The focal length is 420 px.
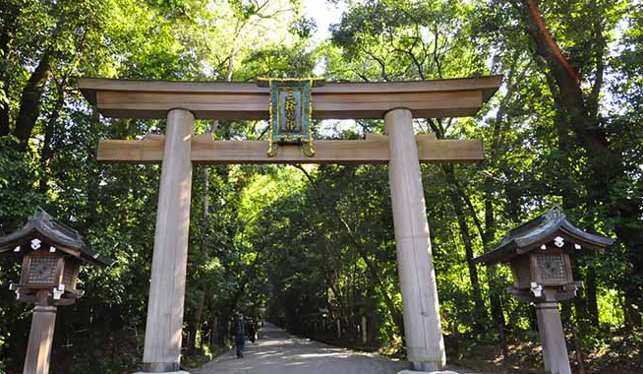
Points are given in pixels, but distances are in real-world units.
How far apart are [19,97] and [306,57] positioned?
33.8ft

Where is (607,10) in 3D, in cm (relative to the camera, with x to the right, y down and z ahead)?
(550, -341, 881)

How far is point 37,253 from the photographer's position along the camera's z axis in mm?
5646

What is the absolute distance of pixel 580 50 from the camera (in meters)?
9.69

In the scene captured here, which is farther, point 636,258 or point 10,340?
point 10,340

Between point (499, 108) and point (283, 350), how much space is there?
13.0m

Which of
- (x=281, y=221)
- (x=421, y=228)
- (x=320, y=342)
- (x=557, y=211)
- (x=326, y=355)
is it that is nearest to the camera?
(x=557, y=211)

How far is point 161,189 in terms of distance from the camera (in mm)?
7742

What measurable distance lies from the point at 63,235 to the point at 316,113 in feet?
16.8

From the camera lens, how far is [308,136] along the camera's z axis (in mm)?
8378

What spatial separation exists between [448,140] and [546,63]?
10.6ft

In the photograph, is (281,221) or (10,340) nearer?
(10,340)

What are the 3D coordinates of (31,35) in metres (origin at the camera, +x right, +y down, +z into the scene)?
(-6.25, -3.25, 8.83)

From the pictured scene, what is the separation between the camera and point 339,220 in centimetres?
1526

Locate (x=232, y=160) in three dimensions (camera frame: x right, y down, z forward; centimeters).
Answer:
(-179, -51, 835)

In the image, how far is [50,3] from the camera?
916 centimetres

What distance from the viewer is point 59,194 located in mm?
9248

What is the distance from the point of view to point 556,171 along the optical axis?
9.17 m

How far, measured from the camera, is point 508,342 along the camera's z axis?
1130 centimetres

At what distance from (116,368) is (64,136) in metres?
6.54

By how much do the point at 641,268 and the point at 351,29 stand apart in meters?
9.71

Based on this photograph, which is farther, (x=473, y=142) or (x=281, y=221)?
(x=281, y=221)

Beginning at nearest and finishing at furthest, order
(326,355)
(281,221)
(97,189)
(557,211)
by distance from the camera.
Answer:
(557,211), (97,189), (326,355), (281,221)
